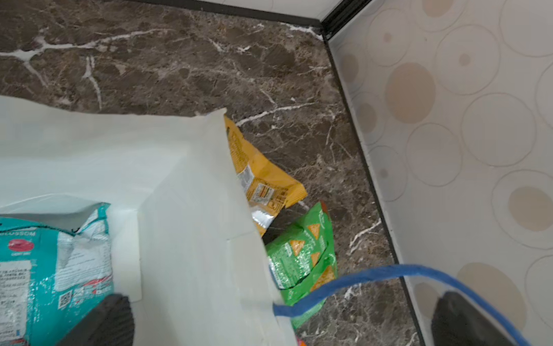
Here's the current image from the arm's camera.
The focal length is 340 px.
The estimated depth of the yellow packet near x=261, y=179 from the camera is 47 cm.
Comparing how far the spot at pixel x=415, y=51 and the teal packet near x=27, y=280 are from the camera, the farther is the spot at pixel x=415, y=51.
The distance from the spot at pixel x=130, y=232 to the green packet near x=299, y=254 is 20 cm.
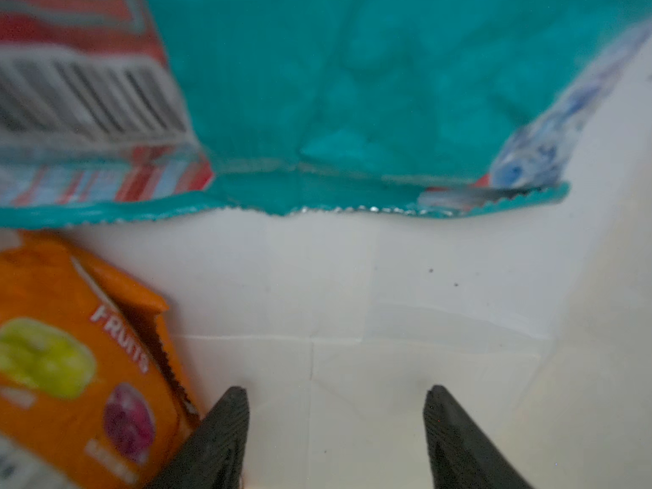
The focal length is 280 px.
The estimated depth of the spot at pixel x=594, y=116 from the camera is 6 cm.
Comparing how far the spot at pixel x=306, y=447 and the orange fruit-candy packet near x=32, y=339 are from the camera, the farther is the spot at pixel x=306, y=447.
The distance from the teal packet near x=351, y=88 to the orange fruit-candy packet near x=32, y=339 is 7 cm.
